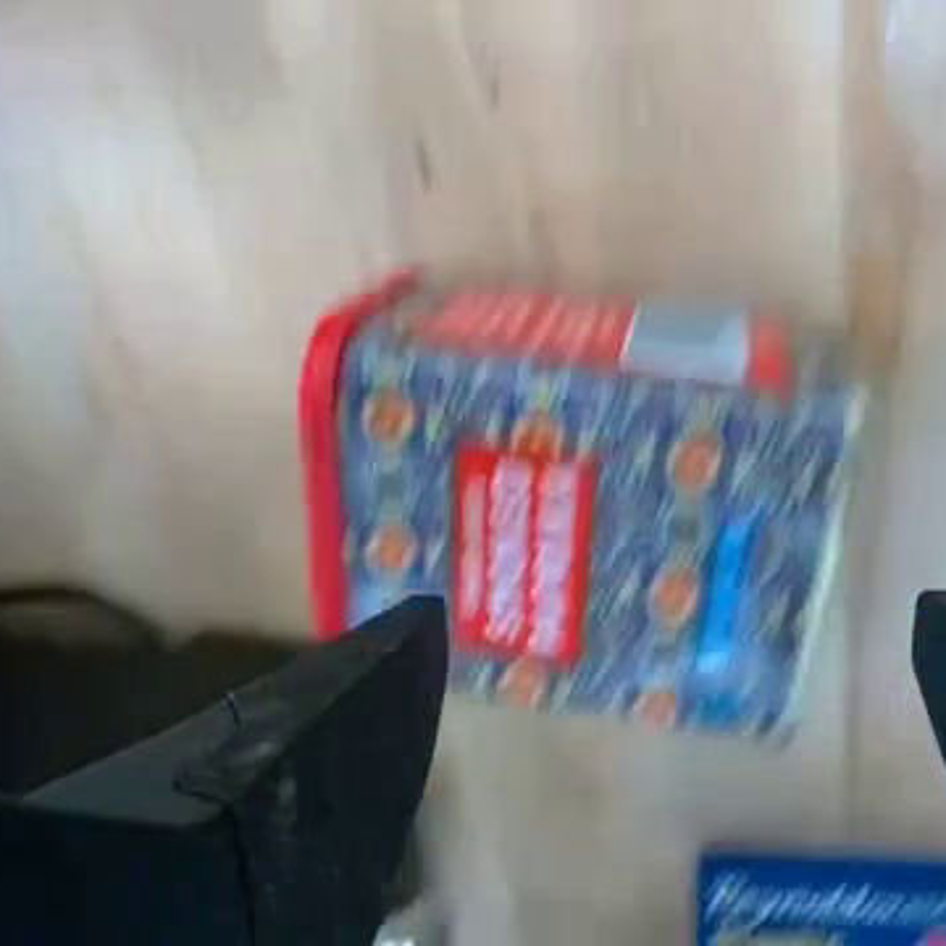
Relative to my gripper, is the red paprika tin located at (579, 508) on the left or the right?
left
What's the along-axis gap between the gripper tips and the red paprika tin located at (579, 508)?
0.8 inches
